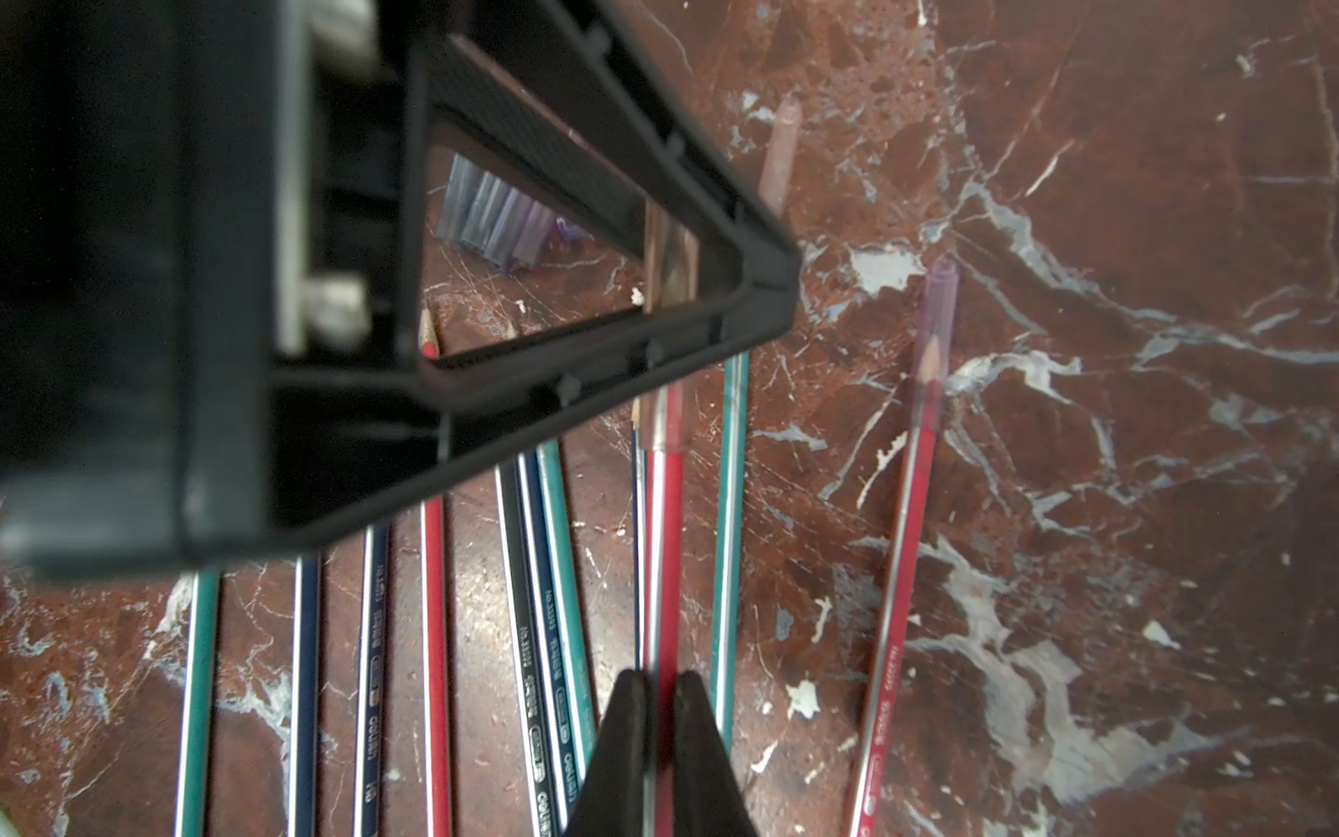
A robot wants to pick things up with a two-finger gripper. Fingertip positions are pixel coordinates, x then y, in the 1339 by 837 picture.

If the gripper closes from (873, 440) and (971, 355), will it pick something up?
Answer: No

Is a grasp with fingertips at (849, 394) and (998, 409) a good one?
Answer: Yes

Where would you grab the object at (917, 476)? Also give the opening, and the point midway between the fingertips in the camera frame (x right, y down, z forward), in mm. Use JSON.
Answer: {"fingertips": [[857, 389], [989, 407]], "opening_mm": 37, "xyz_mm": [79, -6, 140]}

